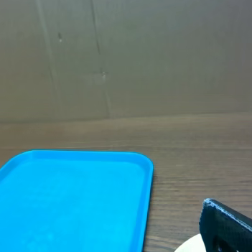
The z-distance from the camera to the surface at (76, 31) is 0.569 meters.
Between the surface at (98, 218) and the surface at (167, 84), the nearer to the camera turns out to be the surface at (98, 218).
The surface at (164, 201) and the surface at (167, 84) sit about 0.323 meters from each other.
Judging by eye, the surface at (153, 204) is 0.345 meters from the camera.
The surface at (138, 231) lies at roughly 0.297 meters from the camera.
The actual distance between the surface at (138, 231) and the surface at (98, 218) is close to 0.060 meters.
Of the surface at (164, 201) and the surface at (115, 116), the camera is farther from the surface at (115, 116).
